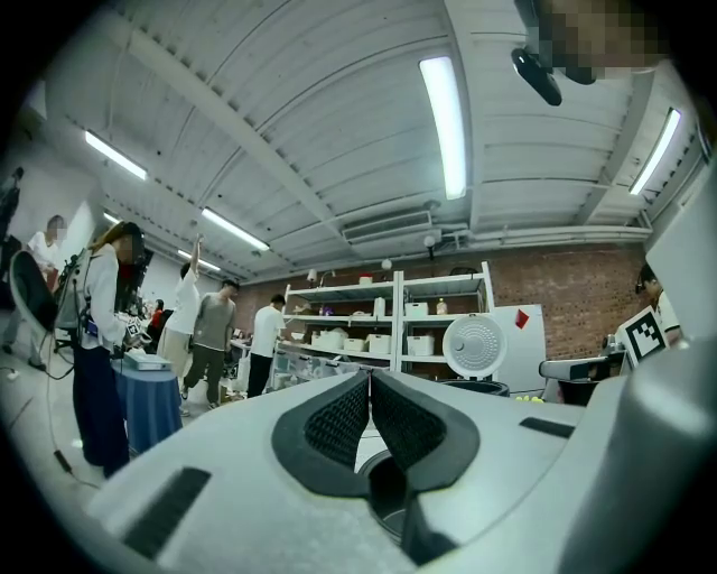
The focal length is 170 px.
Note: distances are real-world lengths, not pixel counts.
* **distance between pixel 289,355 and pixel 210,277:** 4.52 metres.
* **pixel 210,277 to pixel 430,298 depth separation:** 1.93 metres.
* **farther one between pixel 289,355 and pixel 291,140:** Pixel 289,355.
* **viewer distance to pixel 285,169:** 1.55 metres.
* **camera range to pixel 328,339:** 2.12 metres.
